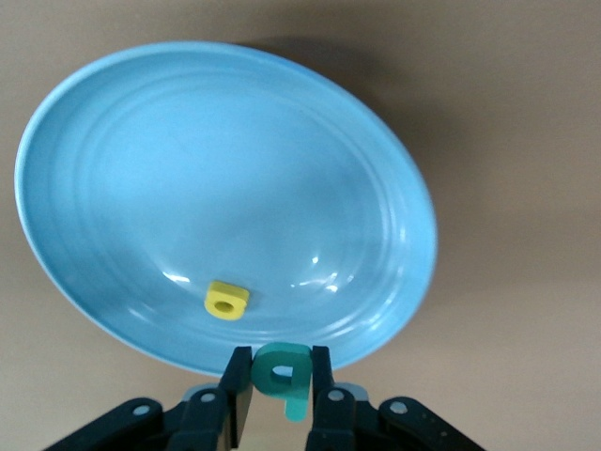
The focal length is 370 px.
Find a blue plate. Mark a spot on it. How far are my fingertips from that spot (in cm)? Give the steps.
Where the fingertips would meet: pixel (280, 367), depth ~ 16.4 cm
Blue plate: pixel (182, 166), depth ~ 17.3 cm
Forward = object depth - fingertip depth = 17.3 - 16.4 = 0.9 cm
Right of the fingertips ~ -4.7 cm
Down from the fingertips ~ -9.2 cm
Total distance = sqrt(forward**2 + right**2 + down**2) = sqrt(0.9**2 + (-4.7)**2 + (-9.2)**2) = 10.4 cm
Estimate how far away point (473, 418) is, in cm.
29.2
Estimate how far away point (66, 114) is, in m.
0.144
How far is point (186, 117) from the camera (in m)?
0.157
